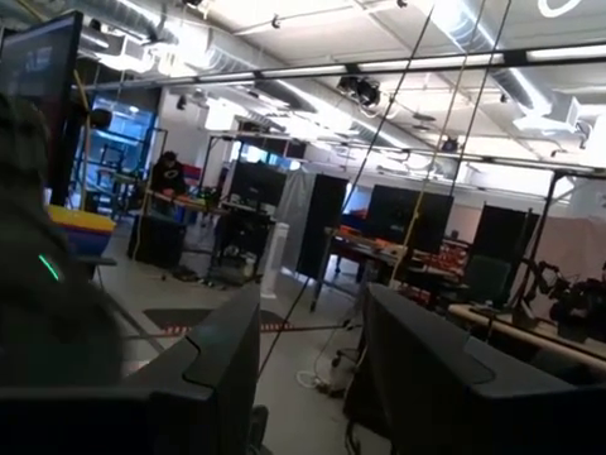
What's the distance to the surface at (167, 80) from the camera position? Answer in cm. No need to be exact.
526 centimeters
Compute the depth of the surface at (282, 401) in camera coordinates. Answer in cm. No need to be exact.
246 centimeters
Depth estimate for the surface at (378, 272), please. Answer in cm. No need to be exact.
362 centimeters
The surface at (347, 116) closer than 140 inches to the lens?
no
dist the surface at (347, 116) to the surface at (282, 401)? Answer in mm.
4267 millimeters
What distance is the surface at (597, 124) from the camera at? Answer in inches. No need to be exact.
182 inches
